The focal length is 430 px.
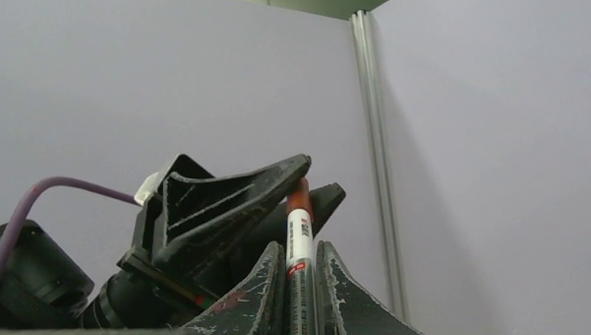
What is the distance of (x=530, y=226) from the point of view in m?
0.70

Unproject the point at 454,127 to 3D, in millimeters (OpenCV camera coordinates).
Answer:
(314, -78, 827)

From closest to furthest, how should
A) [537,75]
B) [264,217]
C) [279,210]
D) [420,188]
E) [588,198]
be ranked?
[264,217] < [279,210] < [588,198] < [537,75] < [420,188]

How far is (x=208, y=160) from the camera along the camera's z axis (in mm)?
784

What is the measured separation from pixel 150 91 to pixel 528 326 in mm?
772

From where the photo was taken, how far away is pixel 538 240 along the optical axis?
2.249 ft

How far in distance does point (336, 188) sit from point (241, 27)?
0.74m

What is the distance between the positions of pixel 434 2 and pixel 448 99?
8.02 inches

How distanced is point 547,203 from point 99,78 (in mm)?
765

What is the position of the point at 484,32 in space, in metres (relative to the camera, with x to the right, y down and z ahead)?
(0.347, -0.247, 0.775)

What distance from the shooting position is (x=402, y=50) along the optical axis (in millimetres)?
943

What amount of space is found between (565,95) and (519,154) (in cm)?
11.8

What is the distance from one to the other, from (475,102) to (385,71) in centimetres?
25.5

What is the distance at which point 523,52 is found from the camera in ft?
2.34

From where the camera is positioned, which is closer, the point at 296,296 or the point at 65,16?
the point at 296,296

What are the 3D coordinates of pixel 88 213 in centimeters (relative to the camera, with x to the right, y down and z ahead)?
(-31.9, 7.1, 66.5)

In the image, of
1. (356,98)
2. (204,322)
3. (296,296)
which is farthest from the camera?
(356,98)

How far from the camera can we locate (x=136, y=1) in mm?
785

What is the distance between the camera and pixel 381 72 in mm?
998

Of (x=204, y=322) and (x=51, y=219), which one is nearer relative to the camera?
(x=204, y=322)

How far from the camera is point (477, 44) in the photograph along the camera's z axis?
78.8cm

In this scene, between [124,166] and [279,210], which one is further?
[124,166]

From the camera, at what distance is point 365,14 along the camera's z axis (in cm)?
102.8
